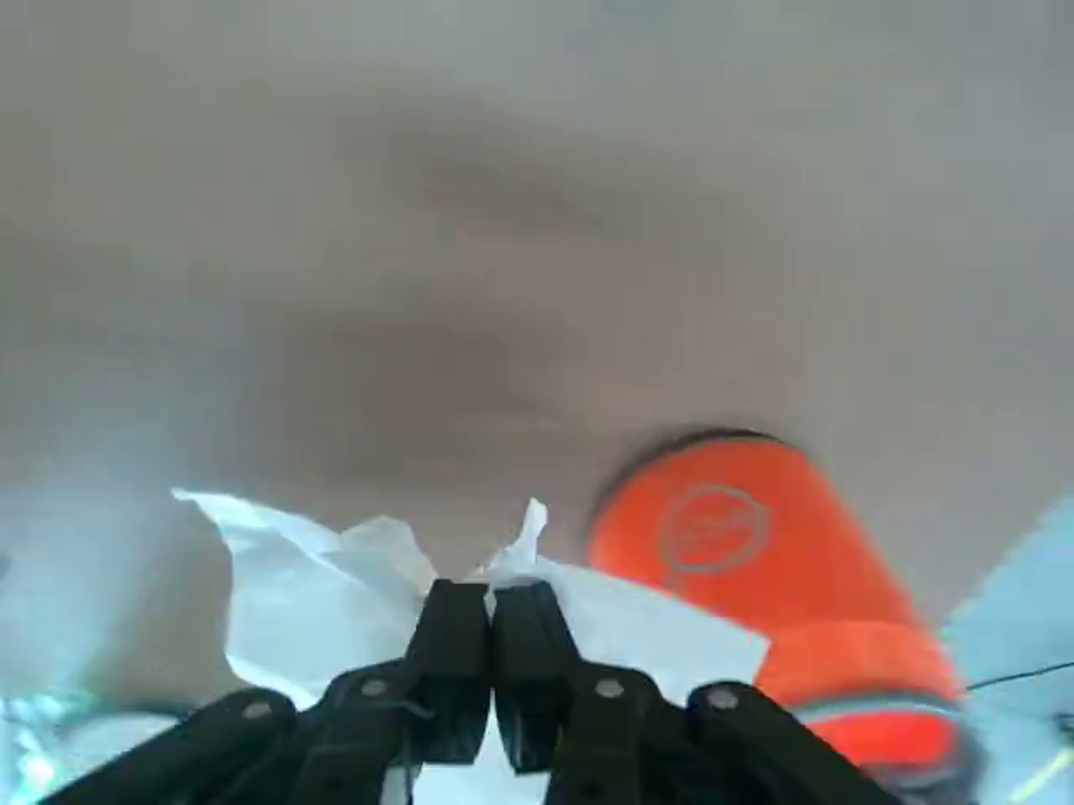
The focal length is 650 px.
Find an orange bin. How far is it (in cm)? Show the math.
Location: (725, 520)
Edges: (636, 463), (957, 704)
Span in pixels = √((957 - 636)² + (704 - 463)²) = 401 px
Physical span ≈ 22.5 cm
Depth = focal length × physical span / span in pixels = 650 × 22.5 / 401 = 36.5 cm
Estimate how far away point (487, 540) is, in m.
0.481
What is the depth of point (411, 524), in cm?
46.6
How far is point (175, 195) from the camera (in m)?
0.339
